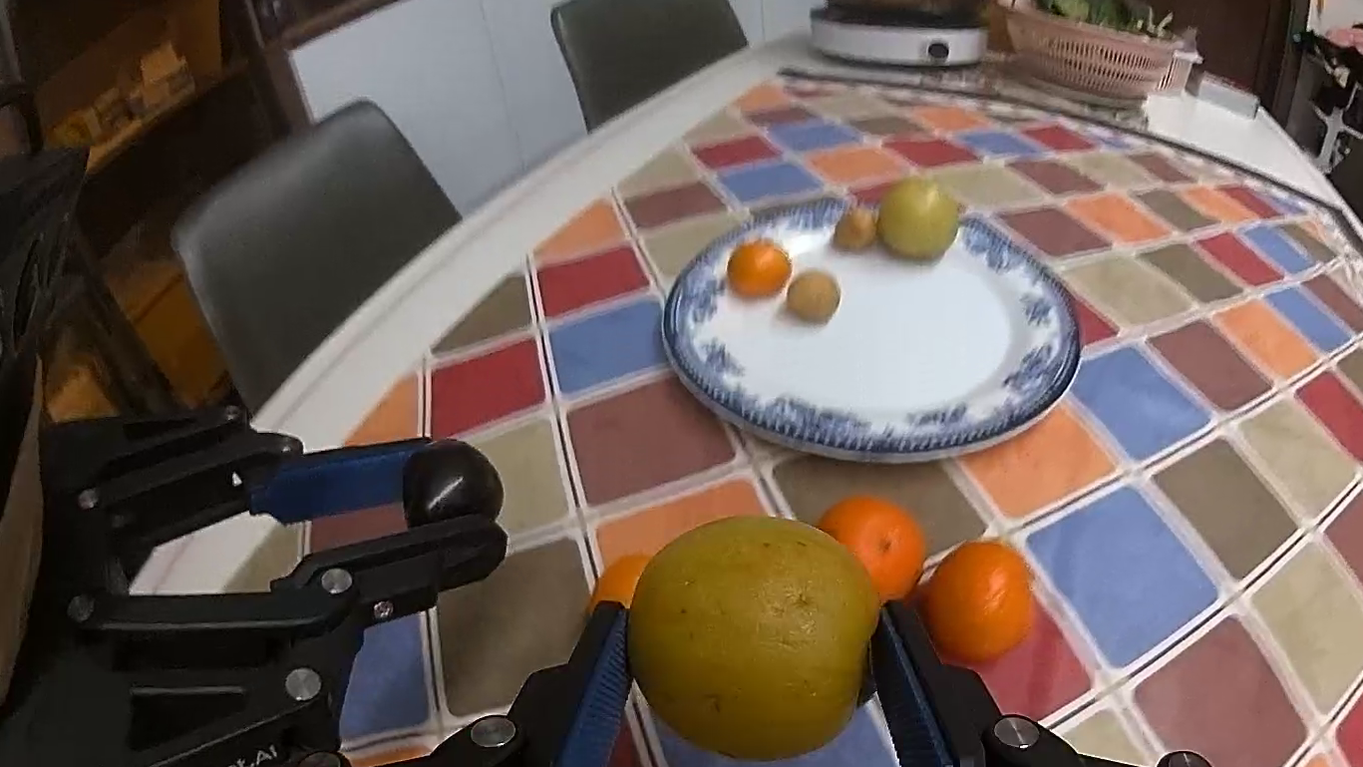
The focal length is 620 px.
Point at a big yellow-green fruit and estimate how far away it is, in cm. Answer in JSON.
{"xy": [752, 619], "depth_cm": 10.6}
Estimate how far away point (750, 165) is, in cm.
47.0
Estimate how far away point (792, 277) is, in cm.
34.4
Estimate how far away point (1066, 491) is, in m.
0.235
